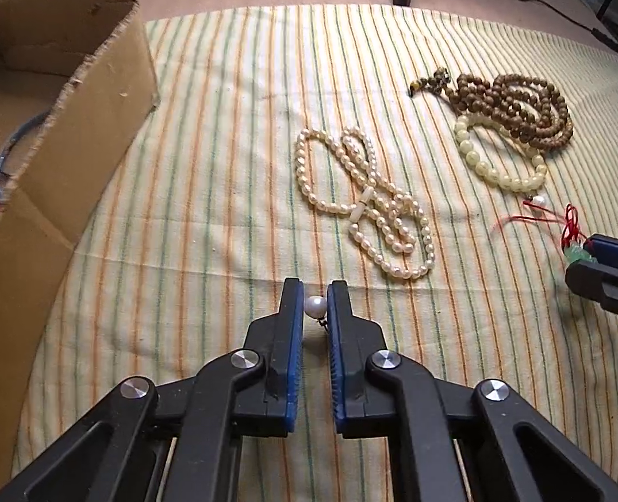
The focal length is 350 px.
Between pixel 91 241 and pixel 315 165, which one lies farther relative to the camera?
pixel 315 165

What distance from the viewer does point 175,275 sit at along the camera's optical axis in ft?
0.44

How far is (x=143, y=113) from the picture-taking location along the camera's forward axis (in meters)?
0.16

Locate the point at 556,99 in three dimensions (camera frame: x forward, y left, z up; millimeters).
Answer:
(199, -187, 106)

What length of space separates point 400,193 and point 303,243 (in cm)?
5.1

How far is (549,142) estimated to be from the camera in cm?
17.4

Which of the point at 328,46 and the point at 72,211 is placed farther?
the point at 328,46

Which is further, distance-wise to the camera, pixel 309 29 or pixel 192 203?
pixel 309 29

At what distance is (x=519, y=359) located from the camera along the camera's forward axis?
13.4 centimetres

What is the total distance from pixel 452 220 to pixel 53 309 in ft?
0.61

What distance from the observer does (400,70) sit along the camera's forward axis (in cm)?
19.6

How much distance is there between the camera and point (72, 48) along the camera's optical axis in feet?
0.47

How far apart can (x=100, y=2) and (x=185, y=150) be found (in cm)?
9.0

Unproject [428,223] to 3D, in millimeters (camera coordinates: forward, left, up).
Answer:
(153, -54, 11)

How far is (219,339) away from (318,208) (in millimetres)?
69

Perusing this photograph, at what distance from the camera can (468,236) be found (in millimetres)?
154

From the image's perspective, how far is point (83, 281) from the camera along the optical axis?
12.9cm
